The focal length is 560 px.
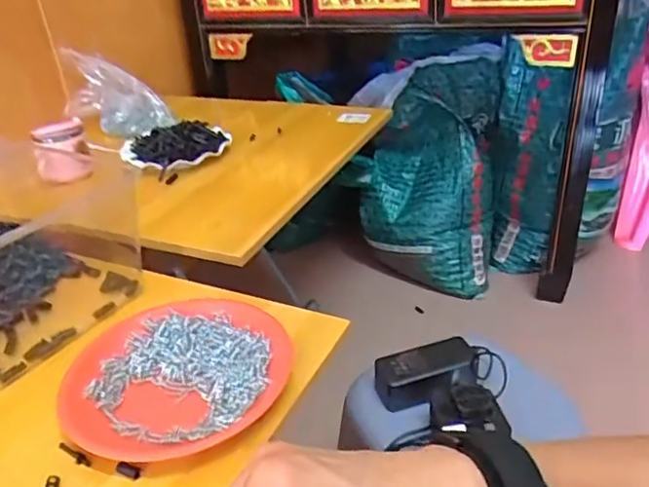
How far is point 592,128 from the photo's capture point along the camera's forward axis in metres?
1.234

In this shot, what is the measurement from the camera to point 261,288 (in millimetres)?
1270

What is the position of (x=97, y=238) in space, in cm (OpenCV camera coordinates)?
(-30.0, -0.7, 74.5)

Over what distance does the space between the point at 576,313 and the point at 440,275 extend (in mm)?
482

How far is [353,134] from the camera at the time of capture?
3.989 feet

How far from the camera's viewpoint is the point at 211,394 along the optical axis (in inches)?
18.98

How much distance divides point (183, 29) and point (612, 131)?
1.033 meters

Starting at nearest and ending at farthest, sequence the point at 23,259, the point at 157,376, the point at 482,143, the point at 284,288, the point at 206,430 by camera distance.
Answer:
the point at 206,430 → the point at 157,376 → the point at 23,259 → the point at 284,288 → the point at 482,143

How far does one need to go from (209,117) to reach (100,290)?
0.776 m

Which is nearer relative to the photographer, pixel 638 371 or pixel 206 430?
pixel 206 430

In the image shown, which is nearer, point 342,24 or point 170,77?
point 342,24

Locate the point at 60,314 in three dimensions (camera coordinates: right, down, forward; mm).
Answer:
(-285, 76, 608)

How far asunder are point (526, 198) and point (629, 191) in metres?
0.367

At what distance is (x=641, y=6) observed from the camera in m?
1.213

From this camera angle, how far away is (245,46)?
4.329 ft

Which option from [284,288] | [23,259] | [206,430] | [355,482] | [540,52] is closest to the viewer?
[355,482]

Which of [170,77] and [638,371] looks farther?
[638,371]

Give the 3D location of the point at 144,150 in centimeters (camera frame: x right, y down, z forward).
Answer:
(-30.4, -15.7, 95.2)

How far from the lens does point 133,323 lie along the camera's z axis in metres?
0.550

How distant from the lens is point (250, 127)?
1.330m

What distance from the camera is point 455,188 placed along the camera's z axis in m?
1.413

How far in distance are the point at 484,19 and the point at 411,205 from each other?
478mm

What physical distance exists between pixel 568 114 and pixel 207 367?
40.33 inches
